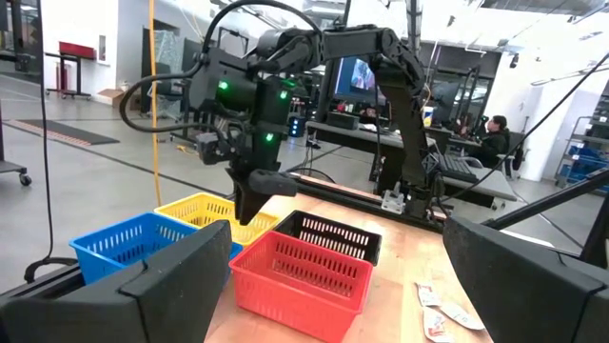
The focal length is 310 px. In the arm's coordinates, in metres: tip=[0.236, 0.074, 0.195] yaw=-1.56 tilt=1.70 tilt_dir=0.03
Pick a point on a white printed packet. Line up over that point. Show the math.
White printed packet: at (451, 309)
Where the gripper would land: below the image
Offset right in the image: about 0.233 m
Offset up in the image: about 0.278 m
Image right, in the arm's axes = (cos(yaw), sin(yaw)) = (cos(-1.56), sin(-1.56)) = (0.011, -1.000)
Image up, in the arm's axes = (-sin(yaw), cos(yaw)) = (1.000, 0.011)
Move = offset right * image right + offset up * image up = 0.233 * (0.011, -1.000) + 0.278 * (1.000, 0.011) = (0.281, -0.230) m
New position = tip + move = (0.236, 0.074) + (0.281, -0.230) = (0.517, -0.156) m
Length of the move = sqrt(0.281^2 + (-0.230)^2) = 0.363 m
Lined up already (within 0.02 m)? 0.363 >= 0.02, so no
